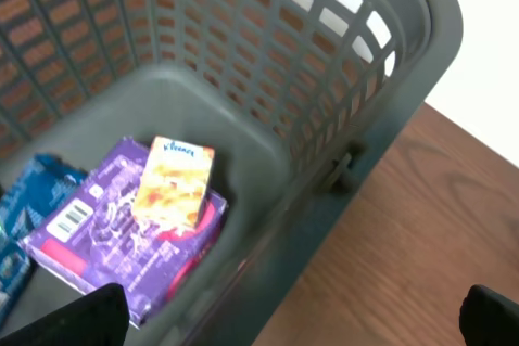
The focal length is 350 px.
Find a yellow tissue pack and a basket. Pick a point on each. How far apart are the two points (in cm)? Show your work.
Yellow tissue pack: at (176, 186), depth ≈ 30.0 cm
Basket: at (409, 61), depth ≈ 20.1 cm
Difference across the image ≈ 18.1 cm
Depth difference = 30.0 - 20.1 = 9.9 cm
Distance = √(difference across the image² + depth difference²) = √(18.1² + 9.9²) = 20.6 cm
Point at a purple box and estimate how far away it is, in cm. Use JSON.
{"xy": [106, 251], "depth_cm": 28.8}
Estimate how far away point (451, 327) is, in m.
0.431
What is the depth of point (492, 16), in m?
0.407
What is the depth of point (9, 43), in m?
0.276
